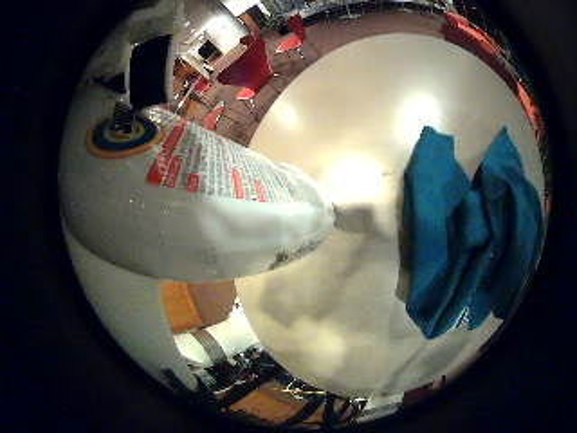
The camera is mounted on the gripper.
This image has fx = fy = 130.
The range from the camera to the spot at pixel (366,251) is 13.7 centimeters.
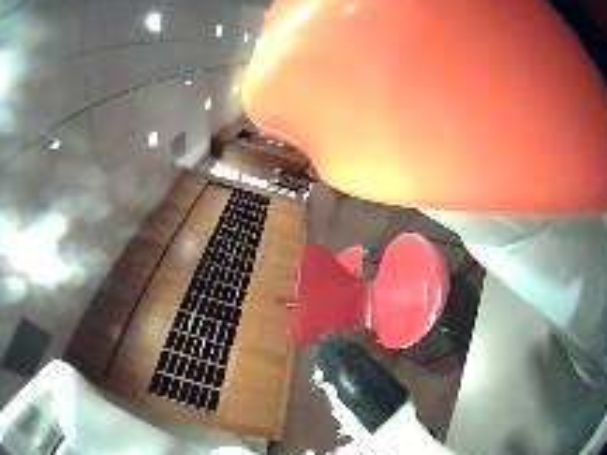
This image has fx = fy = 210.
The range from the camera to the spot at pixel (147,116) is 242.3 centimeters.
